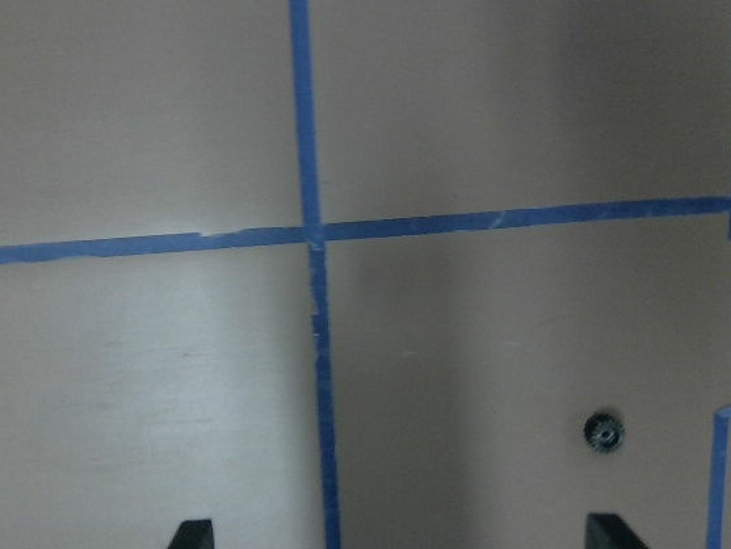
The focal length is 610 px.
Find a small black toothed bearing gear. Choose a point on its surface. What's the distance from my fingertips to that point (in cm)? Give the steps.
Where the fingertips would meet: pixel (395, 529), depth ≈ 16.0 cm
Small black toothed bearing gear: pixel (603, 427), depth ≈ 36.8 cm
Forward = object depth - fingertip depth = 36.8 - 16.0 = 20.8 cm
Right of the fingertips ≈ 14.1 cm
Down from the fingertips ≈ 1.3 cm
Straight-line distance = √(forward² + right² + down²) = √(20.8² + 14.1² + 1.3²) = 25.2 cm
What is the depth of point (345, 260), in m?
0.347
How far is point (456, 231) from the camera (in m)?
0.346
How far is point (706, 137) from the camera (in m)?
0.341
